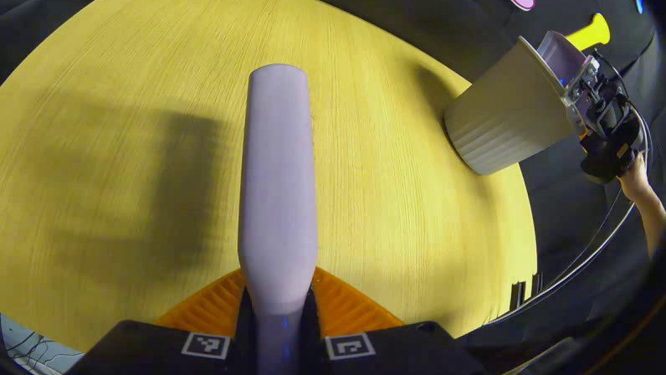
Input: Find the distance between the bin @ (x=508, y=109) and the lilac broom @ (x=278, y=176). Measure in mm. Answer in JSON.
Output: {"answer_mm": 453}
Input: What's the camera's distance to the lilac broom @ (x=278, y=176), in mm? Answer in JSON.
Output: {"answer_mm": 107}
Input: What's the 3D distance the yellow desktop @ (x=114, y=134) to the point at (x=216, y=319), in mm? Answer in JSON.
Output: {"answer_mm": 220}
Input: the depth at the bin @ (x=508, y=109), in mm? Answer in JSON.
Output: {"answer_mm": 379}
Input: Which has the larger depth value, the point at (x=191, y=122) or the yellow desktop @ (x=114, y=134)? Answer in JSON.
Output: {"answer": "point at (x=191, y=122)"}
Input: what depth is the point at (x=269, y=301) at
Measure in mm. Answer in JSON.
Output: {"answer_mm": 97}
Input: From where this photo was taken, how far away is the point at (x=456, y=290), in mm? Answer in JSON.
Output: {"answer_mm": 352}
